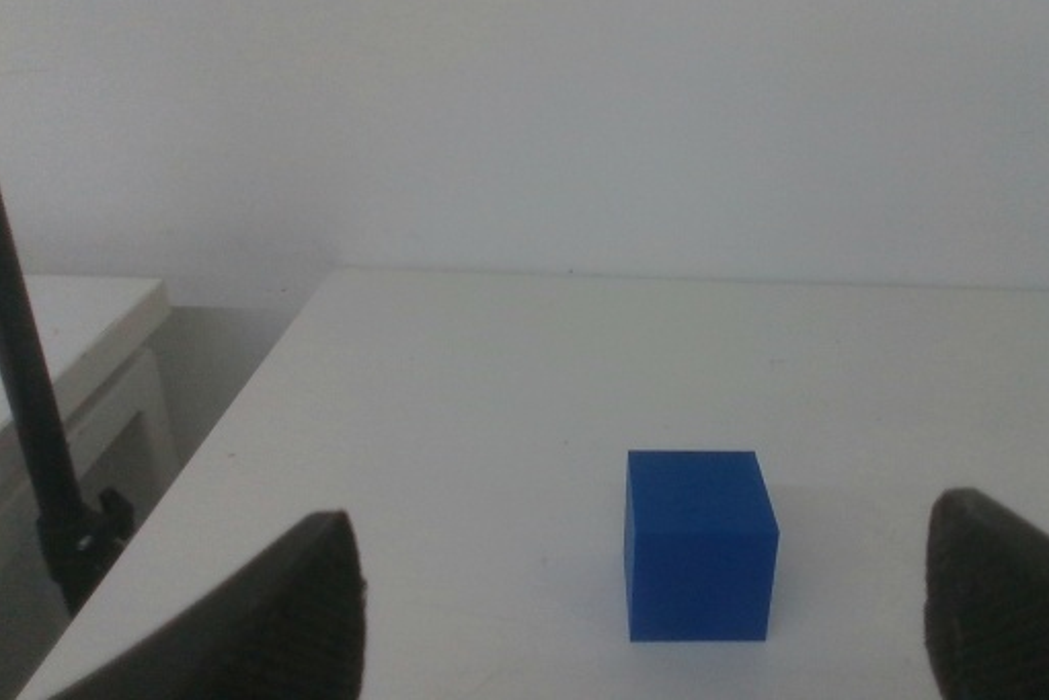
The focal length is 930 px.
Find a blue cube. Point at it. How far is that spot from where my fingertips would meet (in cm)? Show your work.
Where the fingertips would meet: pixel (661, 559), depth ≈ 11.9 cm
Blue cube: pixel (698, 542), depth ≈ 32.0 cm
Forward = object depth - fingertip depth = 32.0 - 11.9 = 20.1 cm
Right of the fingertips ≈ 1.9 cm
Down from the fingertips ≈ 4.3 cm
Total distance = √(forward² + right² + down²) = √(20.1² + 1.9² + 4.3²) = 20.6 cm
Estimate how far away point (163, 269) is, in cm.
66.6
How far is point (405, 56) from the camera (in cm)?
58.6
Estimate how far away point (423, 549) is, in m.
0.395
